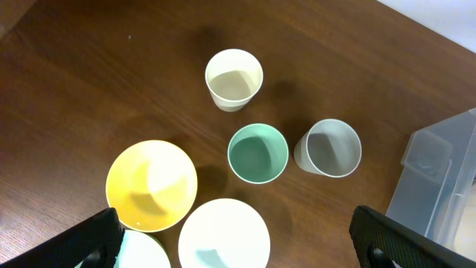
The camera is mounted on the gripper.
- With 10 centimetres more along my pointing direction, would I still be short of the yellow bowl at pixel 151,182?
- Yes
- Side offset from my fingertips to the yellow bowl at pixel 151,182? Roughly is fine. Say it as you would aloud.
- Left by thirteen centimetres
